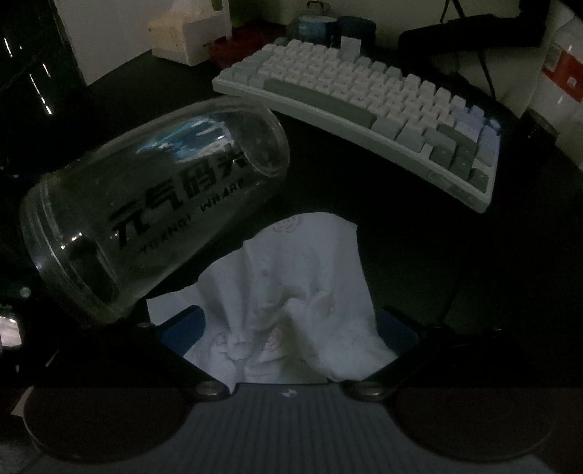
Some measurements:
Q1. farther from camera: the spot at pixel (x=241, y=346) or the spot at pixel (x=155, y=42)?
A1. the spot at pixel (x=155, y=42)

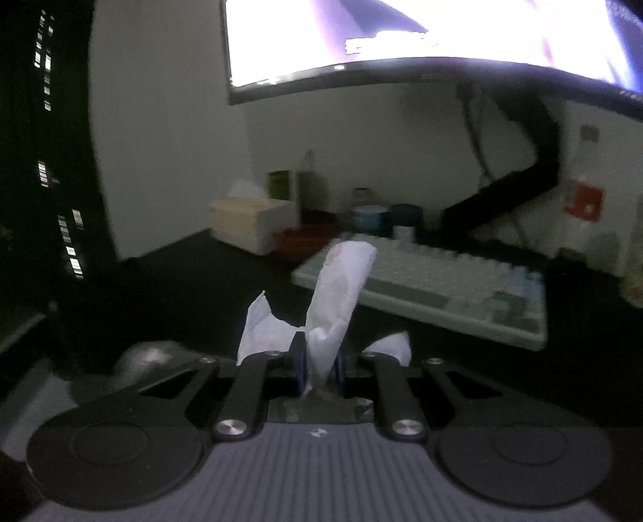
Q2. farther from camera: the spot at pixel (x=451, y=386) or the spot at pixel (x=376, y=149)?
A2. the spot at pixel (x=376, y=149)

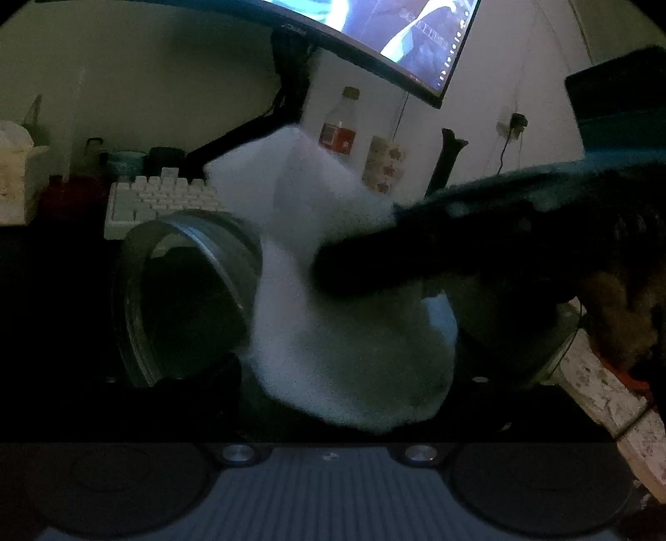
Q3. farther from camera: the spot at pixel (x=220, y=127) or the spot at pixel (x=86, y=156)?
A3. the spot at pixel (x=220, y=127)

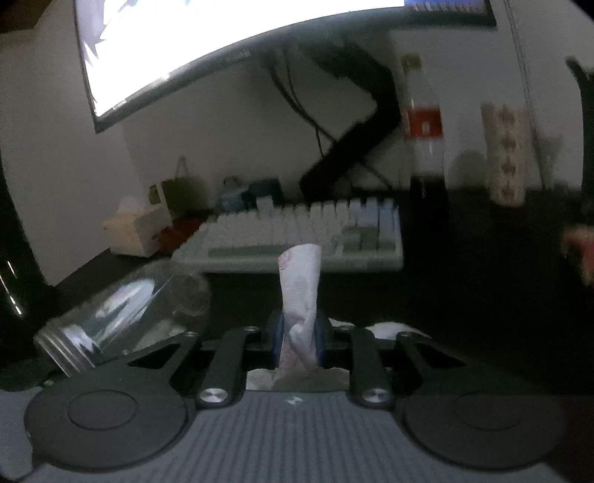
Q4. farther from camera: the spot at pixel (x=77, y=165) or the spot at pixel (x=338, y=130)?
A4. the spot at pixel (x=77, y=165)

